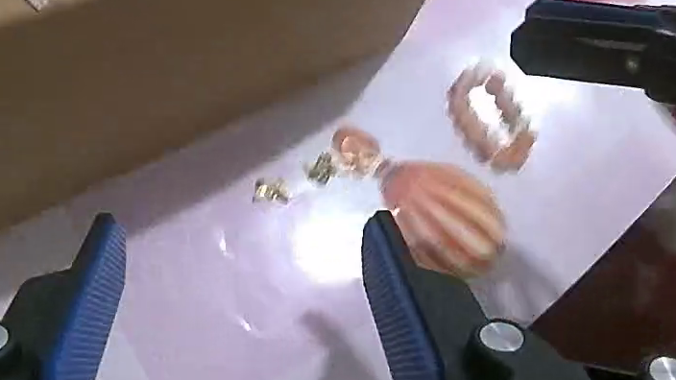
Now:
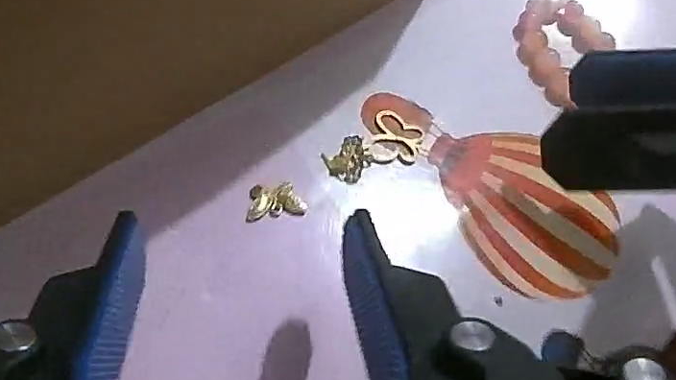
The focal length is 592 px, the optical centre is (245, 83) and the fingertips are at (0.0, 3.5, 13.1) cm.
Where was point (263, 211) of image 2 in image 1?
[263, 197]
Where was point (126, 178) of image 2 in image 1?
[156, 174]
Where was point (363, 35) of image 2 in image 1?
[337, 85]
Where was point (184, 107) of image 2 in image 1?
[214, 125]
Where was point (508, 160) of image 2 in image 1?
[431, 181]
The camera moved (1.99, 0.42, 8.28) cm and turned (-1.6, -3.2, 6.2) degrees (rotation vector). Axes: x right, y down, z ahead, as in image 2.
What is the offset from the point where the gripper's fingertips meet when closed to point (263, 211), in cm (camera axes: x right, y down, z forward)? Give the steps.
Match in image 1: (263, 197)
Lens distortion: small
With the camera's turn undone = (263, 197) rotated by (1.6, 3.2, -6.2) degrees = (307, 176)
Disparity in x = 307 − 263 = 44 px
Pixels from centre = 307 − 245 = 62 px
Depth = (focal length × move right − pixels from centre × move ahead) / disparity = (592 × 1.99 − 62 × 8.28) / 44 = (1178.08 − 513.36) / 44 = 664.72 / 44 = 15.1 cm
Right of the camera = (x − centre x) × depth / focal length = (263 − 245) × 15.1 / 592 = 0.5 cm
Down from the camera = (y − centre y) × depth / focal length = (211 − 83) × 15.1 / 592 = 3.3 cm
From the fingertips = (right, down, depth) − fingertips = (0.5, 3.3, 15.1) − (0.0, 3.5, 13.1) = (0.5, -0.2, 2.0) cm
Would closing now pinch that exact spot? no
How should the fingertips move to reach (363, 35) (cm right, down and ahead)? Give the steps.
Match in image 1: (337, 85)
Lens distortion: too large to triangulate
Depth by eye ≈ 20.0 cm
Right of the camera = (x − centre x) × depth / focal length = (363 − 245) × 20.0 / 592 = 4.0 cm
Down from the camera = (y − centre y) × depth / focal length = (35 − 83) × 20.0 / 592 = -1.6 cm
From the fingertips = (right, down, depth) − fingertips = (4.0, -1.6, 20.0) − (0.0, 3.5, 13.1) = (4.0, -5.1, 6.9) cm
Would closing now pinch that exact spot? no
